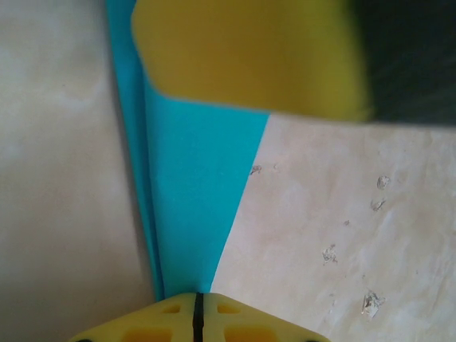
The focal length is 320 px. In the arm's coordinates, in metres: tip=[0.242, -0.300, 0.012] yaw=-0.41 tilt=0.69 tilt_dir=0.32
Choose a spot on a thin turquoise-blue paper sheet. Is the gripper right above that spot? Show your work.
Thin turquoise-blue paper sheet: at (193, 151)
Where the gripper would land: (195, 306)
Offset right in the picture ≈ -0.005 m
Offset up in the picture ≈ 0.046 m
Picture right, in the arm's axes = (cos(yaw), sin(yaw)) = (cos(-0.41), sin(-0.41)) = (0.917, -0.399)
Picture up, in the arm's axes = (-sin(yaw), cos(yaw)) = (0.399, 0.917)
Move = offset right * picture right + offset up * picture up = -0.005 * (0.917, -0.399) + 0.046 * (0.399, 0.917) = (0.014, 0.044) m
Target = tip + move = (0.242, -0.300) + (0.014, 0.044) = (0.256, -0.256) m
Distance to move = sqrt(0.014^2 + 0.044^2) = 0.046 m
Lined up (within 0.02 m)? 0.046 >= 0.02, so no
